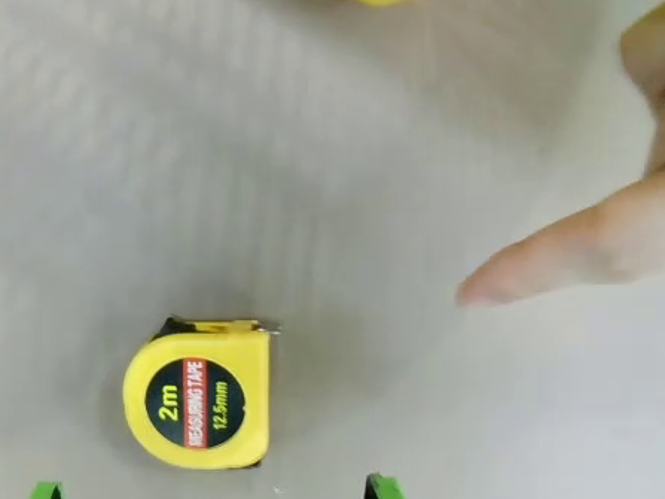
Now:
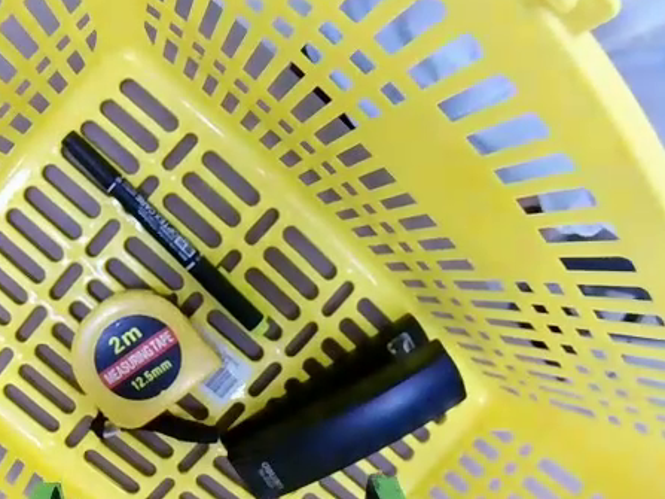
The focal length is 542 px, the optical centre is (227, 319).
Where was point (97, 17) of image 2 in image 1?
out of view
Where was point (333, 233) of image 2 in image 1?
out of view
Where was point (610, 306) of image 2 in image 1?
out of view
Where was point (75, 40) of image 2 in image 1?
out of view
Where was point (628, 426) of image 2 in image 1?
out of view
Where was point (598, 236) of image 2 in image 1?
out of view
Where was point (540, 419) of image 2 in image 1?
out of view
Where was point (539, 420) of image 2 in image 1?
out of view
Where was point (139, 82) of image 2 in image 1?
out of view
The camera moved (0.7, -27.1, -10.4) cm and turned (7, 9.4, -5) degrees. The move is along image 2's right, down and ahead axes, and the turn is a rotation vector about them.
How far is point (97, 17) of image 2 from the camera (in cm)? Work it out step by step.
Same point in image 1: out of view, so can't triangulate
Depth ≈ 19.4 cm
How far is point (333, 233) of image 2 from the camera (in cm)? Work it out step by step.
Same point in image 1: out of view, so can't triangulate
Depth ≈ 26.2 cm
